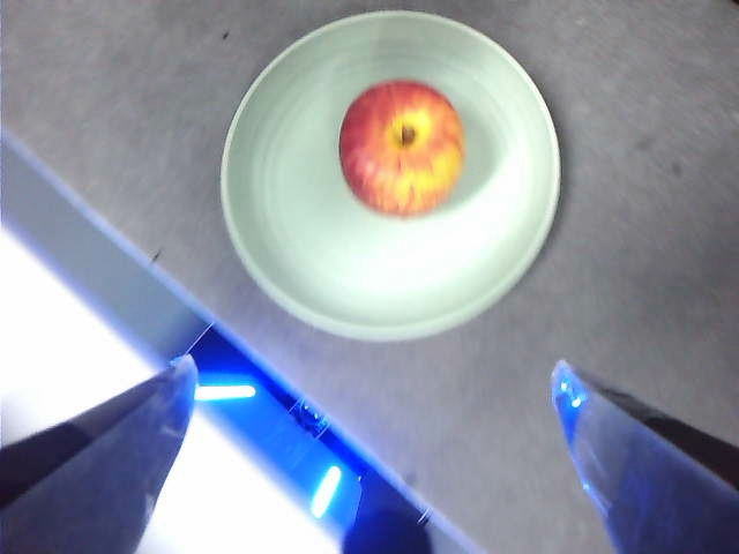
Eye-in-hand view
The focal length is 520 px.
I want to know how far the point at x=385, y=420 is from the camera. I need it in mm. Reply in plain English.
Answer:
Measured from the camera, the point at x=385, y=420 is 320 millimeters away.
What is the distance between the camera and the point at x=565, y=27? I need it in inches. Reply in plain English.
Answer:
Along the camera's viewing axis, the point at x=565, y=27 is 13.0 inches out.
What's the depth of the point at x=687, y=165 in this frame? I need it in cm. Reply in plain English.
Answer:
From the viewpoint of this photo, the point at x=687, y=165 is 31.2 centimeters away.
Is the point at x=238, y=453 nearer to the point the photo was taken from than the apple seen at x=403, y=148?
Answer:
Nope.
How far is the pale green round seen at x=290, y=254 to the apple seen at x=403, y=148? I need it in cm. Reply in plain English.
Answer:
Going straight from the pale green round seen at x=290, y=254 to the apple seen at x=403, y=148 covers 10.9 centimeters.
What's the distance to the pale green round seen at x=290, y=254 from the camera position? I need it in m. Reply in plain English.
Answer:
The pale green round seen at x=290, y=254 has a depth from the camera of 0.331 meters.
